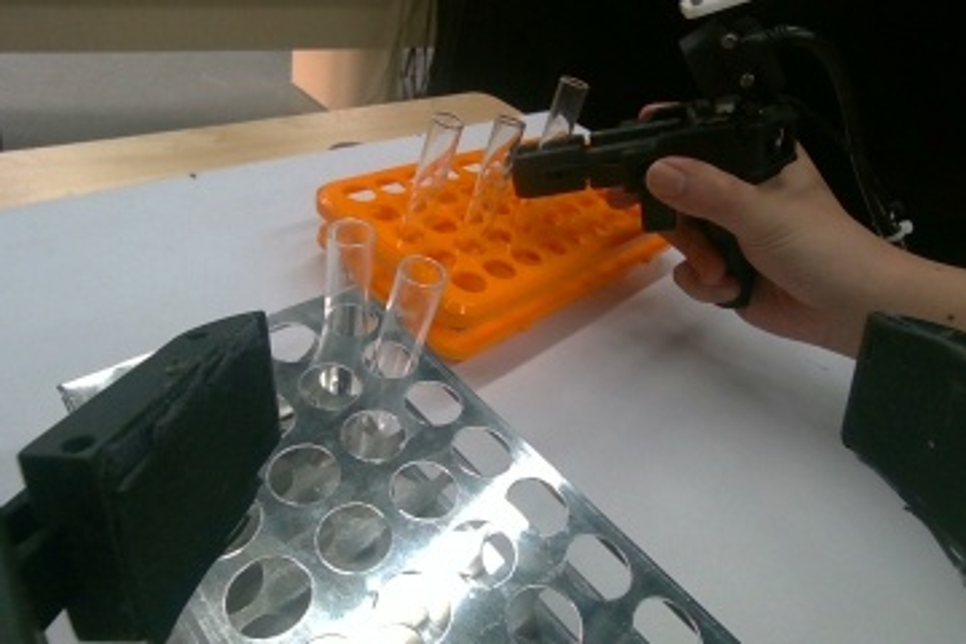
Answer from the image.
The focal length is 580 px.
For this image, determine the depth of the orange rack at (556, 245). About 337mm.
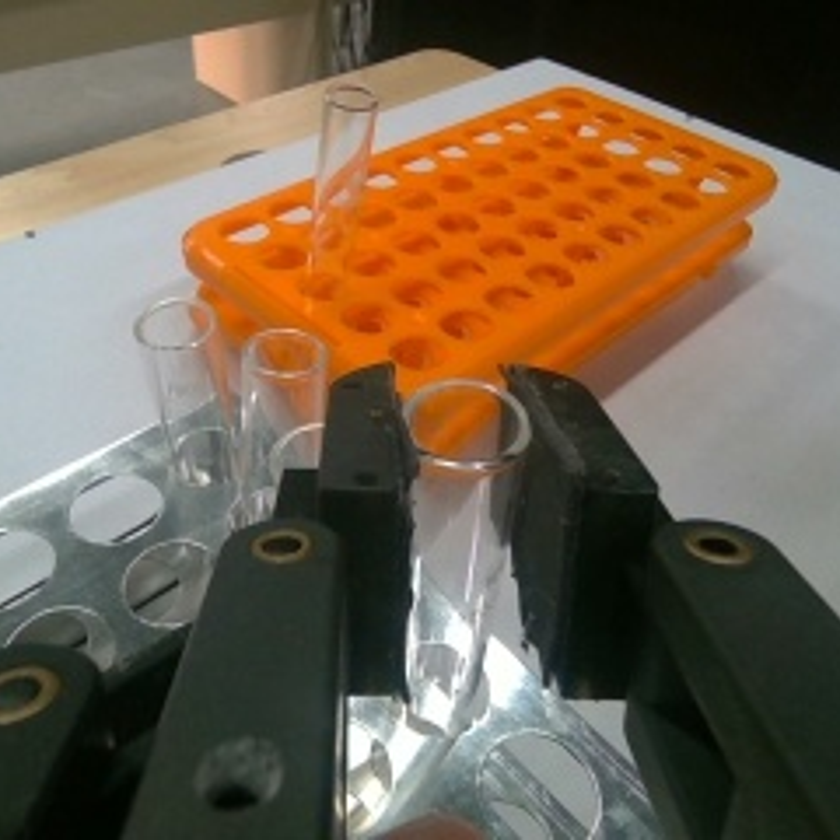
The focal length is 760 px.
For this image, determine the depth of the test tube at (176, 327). About 140mm.
